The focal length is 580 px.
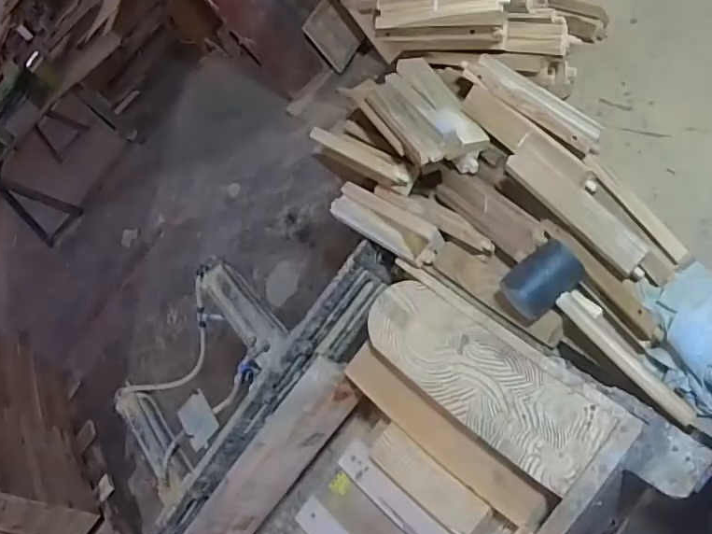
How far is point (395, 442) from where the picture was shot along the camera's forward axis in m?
0.84

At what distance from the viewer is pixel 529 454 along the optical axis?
655mm

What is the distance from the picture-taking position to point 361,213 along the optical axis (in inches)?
35.80

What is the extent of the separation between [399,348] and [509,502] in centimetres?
26.0

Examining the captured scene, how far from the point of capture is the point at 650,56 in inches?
31.14

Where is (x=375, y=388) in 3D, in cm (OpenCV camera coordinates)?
(2.3, 18.1, 85.7)

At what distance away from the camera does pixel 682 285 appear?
0.61 m

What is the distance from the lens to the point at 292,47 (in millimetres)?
2366

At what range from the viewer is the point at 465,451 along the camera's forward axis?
74.9cm

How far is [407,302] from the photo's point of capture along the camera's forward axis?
82.2cm

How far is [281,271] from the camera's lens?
7.409 ft

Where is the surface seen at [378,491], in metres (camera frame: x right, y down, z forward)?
(0.016, 0.348, 0.851)

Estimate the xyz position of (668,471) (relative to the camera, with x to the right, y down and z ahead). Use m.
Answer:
(0.332, 0.248, 0.556)
